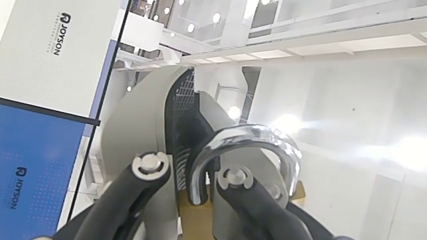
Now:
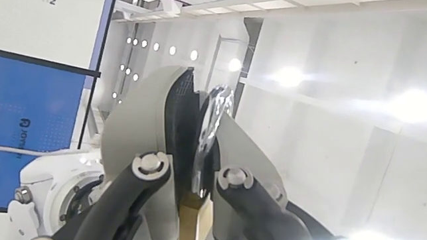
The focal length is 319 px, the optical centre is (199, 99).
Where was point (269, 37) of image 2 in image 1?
[267, 85]
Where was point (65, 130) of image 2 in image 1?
[61, 179]
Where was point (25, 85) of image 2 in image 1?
[25, 133]
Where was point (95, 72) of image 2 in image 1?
[94, 120]
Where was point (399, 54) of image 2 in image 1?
[396, 101]
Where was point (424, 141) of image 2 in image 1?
out of view
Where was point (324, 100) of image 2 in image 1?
[324, 147]
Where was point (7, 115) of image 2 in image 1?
[4, 163]
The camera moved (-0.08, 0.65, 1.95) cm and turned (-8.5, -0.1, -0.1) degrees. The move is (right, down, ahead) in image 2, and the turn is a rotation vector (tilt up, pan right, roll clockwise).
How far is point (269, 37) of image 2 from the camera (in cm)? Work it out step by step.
Same point in image 1: (267, 85)
Lens distortion: small
Without the rotation = (267, 85) rotated by (8.5, 0.1, 0.1) degrees = (269, 37)
Disparity in x = 269 - 269 = 0 px, too small to triangulate
Estimated depth ≈ 863.5 cm
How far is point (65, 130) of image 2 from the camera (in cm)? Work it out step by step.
Same point in image 1: (61, 179)
Lens distortion: small
Without the rotation = (61, 179) rotated by (8.5, 0.1, 0.1) degrees = (65, 130)
Disparity in x = 65 - 65 = 0 px, too small to triangulate
Estimated depth ≈ 316.9 cm
